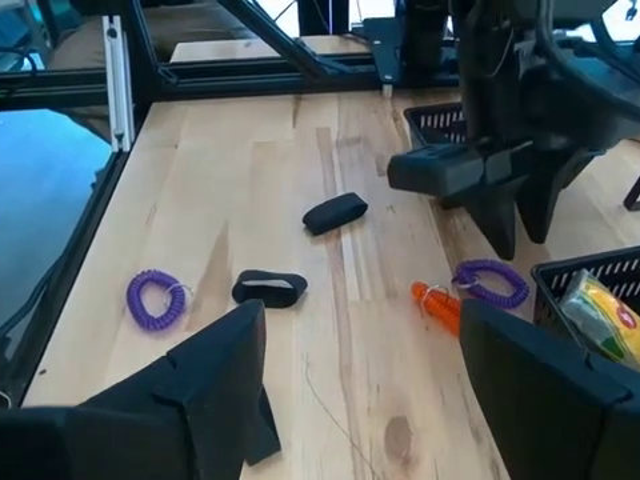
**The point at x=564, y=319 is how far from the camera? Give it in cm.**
26.1 centimetres.

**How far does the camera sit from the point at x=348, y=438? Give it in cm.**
27.1 centimetres.

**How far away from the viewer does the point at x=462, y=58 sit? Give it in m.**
0.272 metres.

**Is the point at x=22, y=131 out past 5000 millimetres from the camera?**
No.

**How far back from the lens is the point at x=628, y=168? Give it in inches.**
17.3 inches.

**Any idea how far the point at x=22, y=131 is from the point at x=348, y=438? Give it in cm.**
235.8 centimetres.

